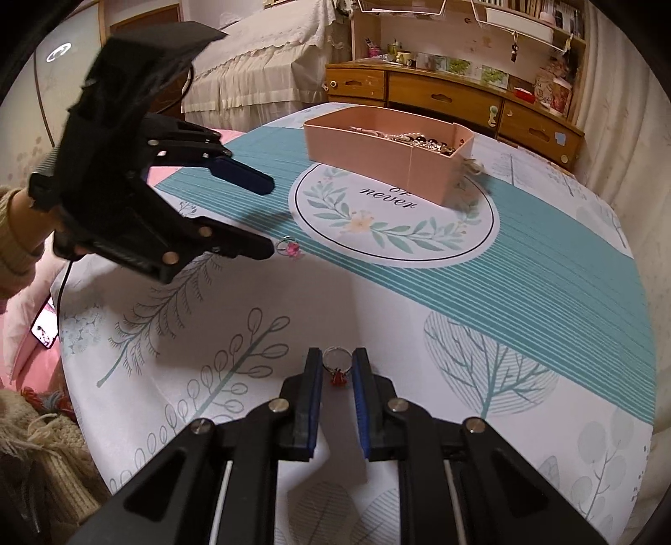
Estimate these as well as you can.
Going straight from the wooden dresser at (x=453, y=101) to the spot at (x=202, y=131) covers one hundred two centimetres.
Going straight from the spot at (x=281, y=102) to the red stone at (x=338, y=381) covers one hundred forty-six centimetres.
Going straight from the spot at (x=284, y=315) to the spot at (x=304, y=259) covers five centimetres.
Going straight from the spot at (x=298, y=217) to the spot at (x=356, y=478) covers nineteen centimetres.
Ranking the wooden dresser at (x=453, y=101) and the red stone at (x=338, y=381) by depth, the farther comes out as the wooden dresser.
